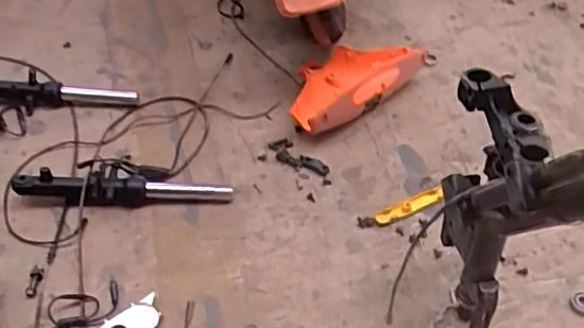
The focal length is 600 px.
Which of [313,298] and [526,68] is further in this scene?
[526,68]

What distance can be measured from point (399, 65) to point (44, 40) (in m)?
0.748

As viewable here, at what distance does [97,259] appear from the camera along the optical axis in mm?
929

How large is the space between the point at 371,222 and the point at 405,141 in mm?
184

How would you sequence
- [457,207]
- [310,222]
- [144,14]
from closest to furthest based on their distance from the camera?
[457,207]
[310,222]
[144,14]

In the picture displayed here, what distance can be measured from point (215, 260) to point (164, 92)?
431mm

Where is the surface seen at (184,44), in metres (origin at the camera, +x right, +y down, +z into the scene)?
(-0.229, -0.255, 1.279)

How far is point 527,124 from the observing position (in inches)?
25.97

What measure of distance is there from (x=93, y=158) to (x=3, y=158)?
0.169 meters

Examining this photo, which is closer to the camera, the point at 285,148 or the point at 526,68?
the point at 285,148

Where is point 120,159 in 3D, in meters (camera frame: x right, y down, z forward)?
(-0.296, -0.007, 1.032)

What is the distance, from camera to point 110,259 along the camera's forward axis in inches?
36.63

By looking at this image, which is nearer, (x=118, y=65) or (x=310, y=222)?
(x=310, y=222)

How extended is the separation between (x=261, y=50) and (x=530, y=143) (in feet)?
2.487

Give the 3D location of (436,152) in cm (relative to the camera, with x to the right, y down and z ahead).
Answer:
(25.9, -2.1, 109.3)

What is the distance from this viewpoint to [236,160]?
3.528 ft

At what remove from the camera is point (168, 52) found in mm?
1272

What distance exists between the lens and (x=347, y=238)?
96.4cm

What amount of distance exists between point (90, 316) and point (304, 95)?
553 mm

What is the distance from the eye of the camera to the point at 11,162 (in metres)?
1.059

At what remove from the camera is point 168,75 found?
123.5cm

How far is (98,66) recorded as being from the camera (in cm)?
124.4

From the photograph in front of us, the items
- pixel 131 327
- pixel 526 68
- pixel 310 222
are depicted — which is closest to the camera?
pixel 131 327
